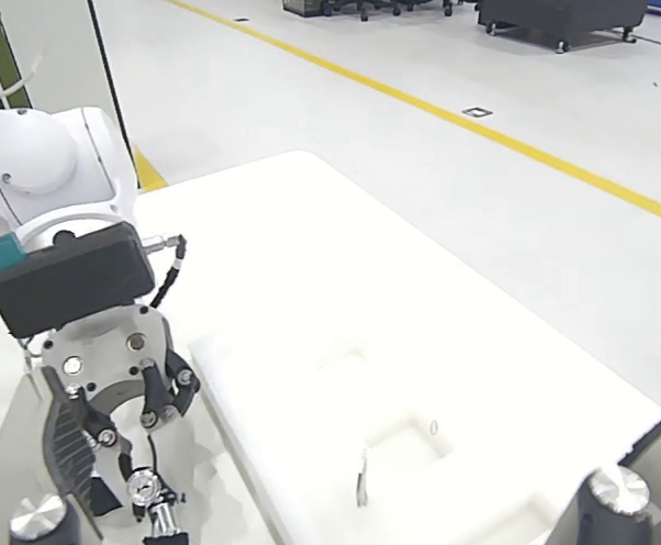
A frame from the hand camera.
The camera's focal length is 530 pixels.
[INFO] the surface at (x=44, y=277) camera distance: 0.8 ft.
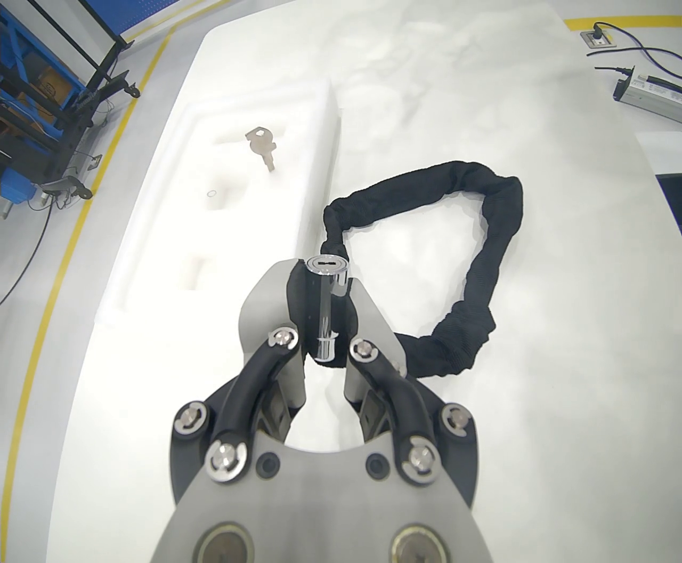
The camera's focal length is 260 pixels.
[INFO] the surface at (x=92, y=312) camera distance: 4.1 ft.
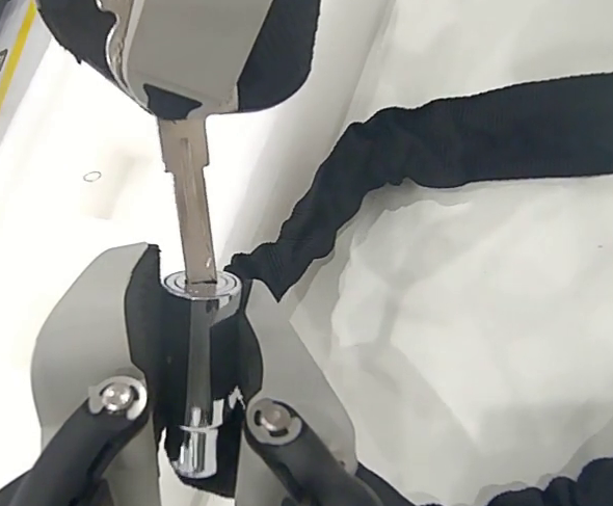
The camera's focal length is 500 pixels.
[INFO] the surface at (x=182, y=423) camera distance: 0.4 ft.
